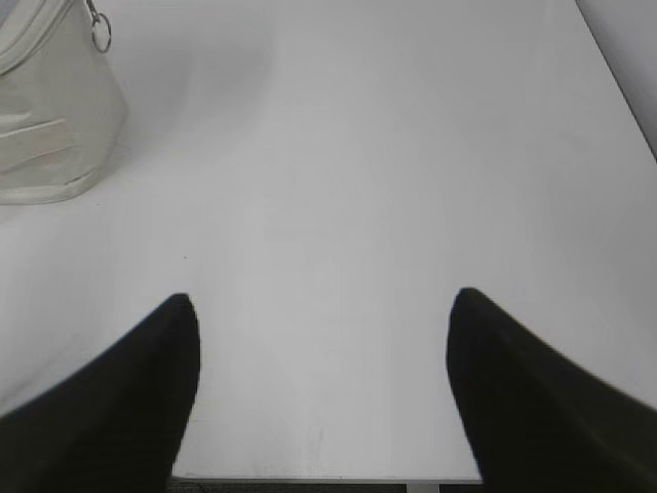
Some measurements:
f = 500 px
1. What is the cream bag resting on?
The cream bag is resting on a plain white surface.
2. Point (574, 294) and the bag seen at (45, 113): distance, in centimetres? Roughly is fine. Answer in JSON.
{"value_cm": 40}
3. What's the depth of the bag seen at (45, 113) in this frame, in centimetres? Roughly is fine. Answer in JSON.
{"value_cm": 36}
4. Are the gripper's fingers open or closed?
The gripper's fingers are open, with a wide gap between them.
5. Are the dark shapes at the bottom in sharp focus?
No, the dark shapes at the bottom look blurry.
6. Estimate depth: point (103, 286). Give it in centimetres. Roughly is fine. Answer in JSON.
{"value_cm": 38}
7. depth of point (227, 195)
Give it in centimetres. Roughly is fine. Answer in JSON.
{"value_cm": 43}
